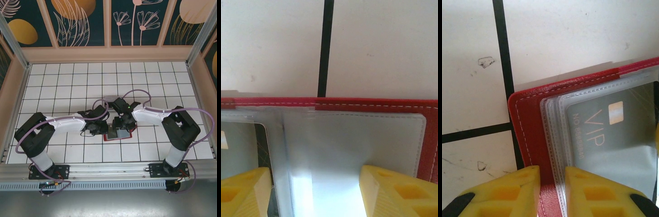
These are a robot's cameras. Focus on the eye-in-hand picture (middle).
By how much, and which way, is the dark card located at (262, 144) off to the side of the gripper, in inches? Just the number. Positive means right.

-1.1

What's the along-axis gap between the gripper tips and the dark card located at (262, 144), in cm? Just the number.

0.6

